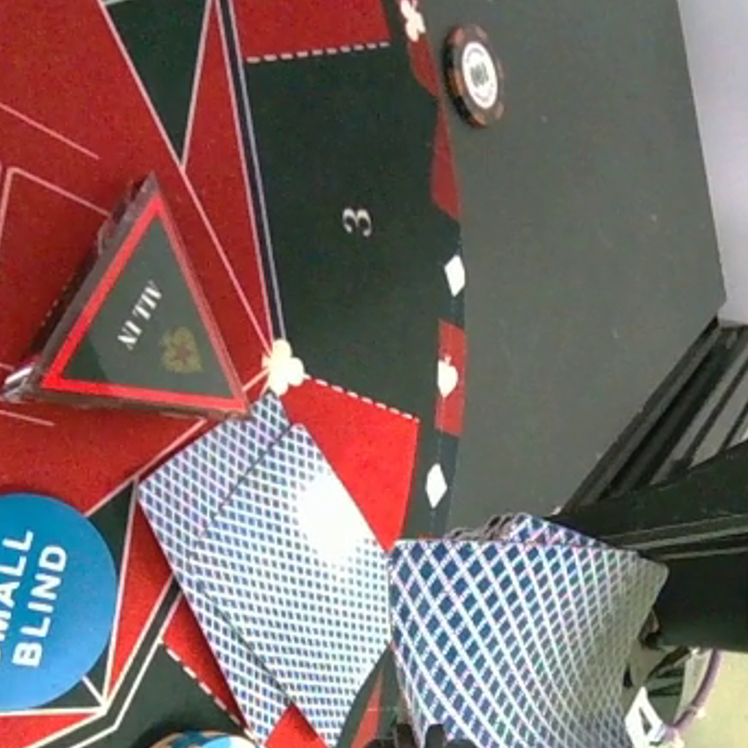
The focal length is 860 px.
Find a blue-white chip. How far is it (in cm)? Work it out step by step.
Pixel: (11, 583)
Opposite edges: (11, 496), (11, 709)
Span in pixels = 709 − 496 = 213 px
Real span ≈ 4.7 cm
Depth = focal length × real span / span in pixels = 860 × 4.7 / 213 = 19.0 cm
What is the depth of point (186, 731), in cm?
23.2
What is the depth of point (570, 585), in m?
0.138
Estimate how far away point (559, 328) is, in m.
0.413
